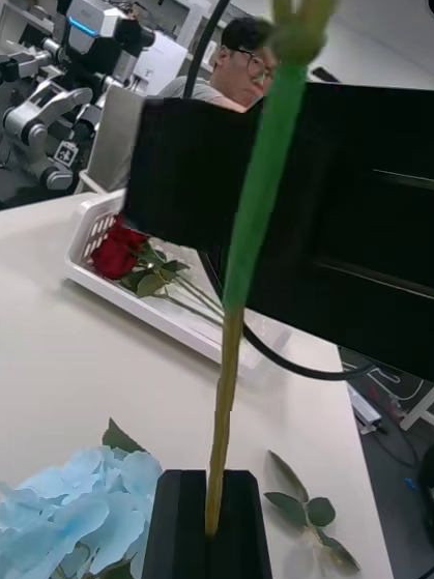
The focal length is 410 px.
Does the camera see pixel [116, 358] from a shorter distance than pixel [1, 27]? Answer yes or no.
yes

How far is pixel [126, 53] located from pixel [138, 399]? Give it in cm. Digits only.
203.8

Camera distance of pixel [162, 80]? Give it in cm. Digits only.
291.9

Estimate depth: pixel [126, 53]. Give it in cm. Digits only.
199.5

30 cm — is pixel [138, 399] closer than that to the camera? Answer yes or no.
no

